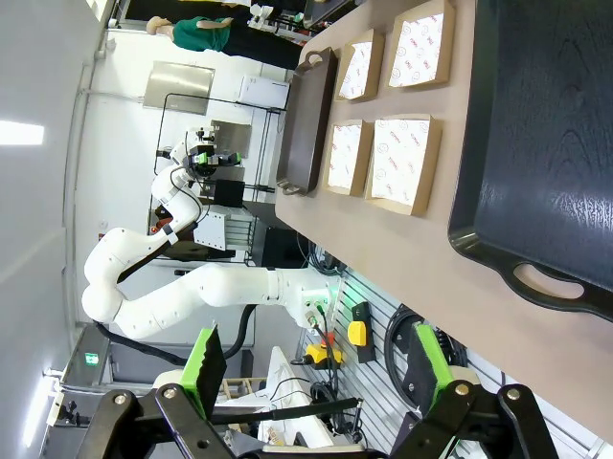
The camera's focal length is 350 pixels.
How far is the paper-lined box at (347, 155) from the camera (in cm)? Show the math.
True size ≈ 14.9 cm
Opposite edges: (341, 193), (353, 120)
Apparent size = √((353 − 341)² + (193 − 120)²) = 74 px
Depth = focal length × true size / apparent size = 350 × 14.9 / 74 = 70.5 cm
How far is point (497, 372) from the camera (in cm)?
47.1
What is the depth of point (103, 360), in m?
3.53
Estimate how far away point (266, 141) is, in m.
4.22
